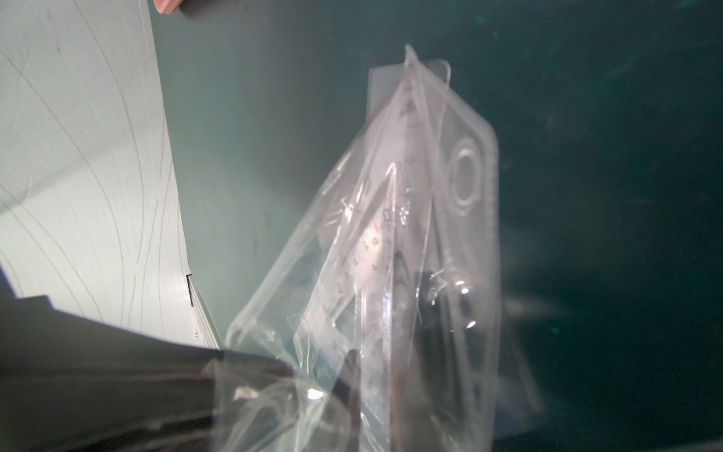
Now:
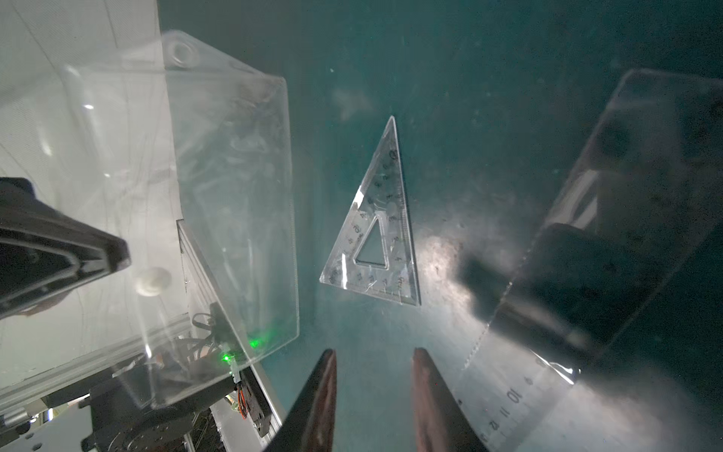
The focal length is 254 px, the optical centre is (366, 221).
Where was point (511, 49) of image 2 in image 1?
[324, 70]
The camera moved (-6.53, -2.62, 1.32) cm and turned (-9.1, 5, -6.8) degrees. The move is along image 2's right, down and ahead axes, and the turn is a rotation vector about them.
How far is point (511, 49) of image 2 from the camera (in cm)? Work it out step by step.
Match in image 1: (324, 70)
Lens distortion: small, but non-square pixels can throw off triangulation
Depth by eye ≈ 8.2 cm
